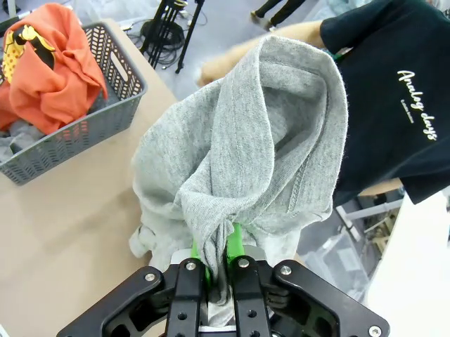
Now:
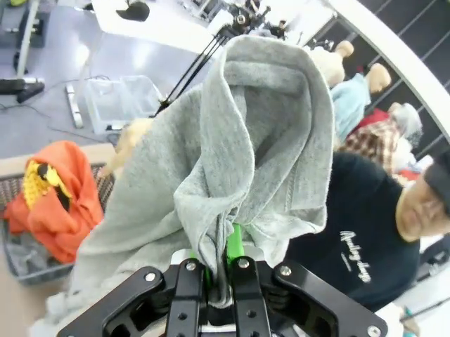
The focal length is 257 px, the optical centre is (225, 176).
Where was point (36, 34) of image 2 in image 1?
out of view
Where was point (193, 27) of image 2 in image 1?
out of view
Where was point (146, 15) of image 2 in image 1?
out of view
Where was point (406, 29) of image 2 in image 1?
out of view
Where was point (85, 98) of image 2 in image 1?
[87, 11]
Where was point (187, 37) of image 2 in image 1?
out of view
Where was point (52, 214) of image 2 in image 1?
[30, 73]
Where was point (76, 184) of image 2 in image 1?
[60, 37]
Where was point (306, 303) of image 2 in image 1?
on the gripper
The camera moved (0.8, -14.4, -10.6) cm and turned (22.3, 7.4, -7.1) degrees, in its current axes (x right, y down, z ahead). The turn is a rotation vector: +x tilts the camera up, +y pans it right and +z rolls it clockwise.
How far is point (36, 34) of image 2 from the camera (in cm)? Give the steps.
Same point in image 1: out of view, so can't triangulate
Estimated depth: about 177.6 cm
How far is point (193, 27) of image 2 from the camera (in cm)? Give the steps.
Same point in image 1: out of view, so can't triangulate
Estimated depth: about 197.8 cm
